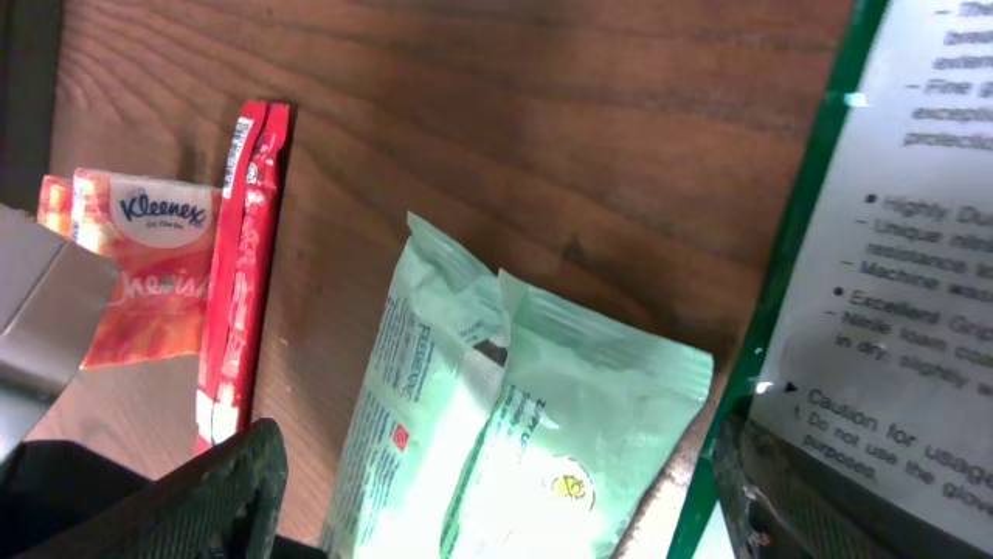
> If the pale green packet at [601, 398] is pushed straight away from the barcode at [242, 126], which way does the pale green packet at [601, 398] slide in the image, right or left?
right
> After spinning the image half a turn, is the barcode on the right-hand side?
yes
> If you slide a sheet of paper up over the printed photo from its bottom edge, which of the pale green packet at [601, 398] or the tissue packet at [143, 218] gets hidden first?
the pale green packet
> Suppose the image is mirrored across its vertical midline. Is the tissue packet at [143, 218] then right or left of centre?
right
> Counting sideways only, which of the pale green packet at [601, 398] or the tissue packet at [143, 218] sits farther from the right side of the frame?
the tissue packet
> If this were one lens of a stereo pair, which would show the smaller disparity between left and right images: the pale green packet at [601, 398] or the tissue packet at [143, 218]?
the tissue packet
